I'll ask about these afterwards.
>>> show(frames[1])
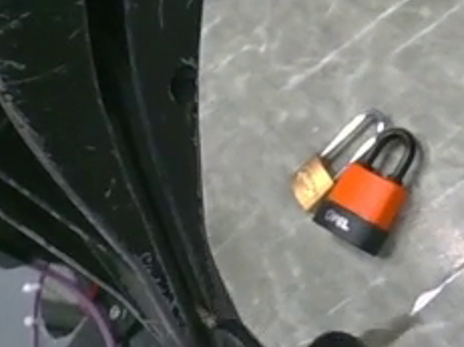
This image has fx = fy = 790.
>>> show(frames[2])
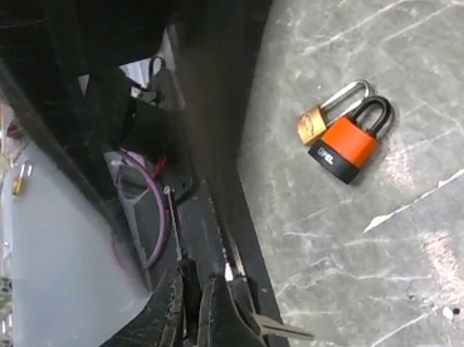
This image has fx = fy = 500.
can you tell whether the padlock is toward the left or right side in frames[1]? Right.
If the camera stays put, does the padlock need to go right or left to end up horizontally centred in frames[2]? Left.
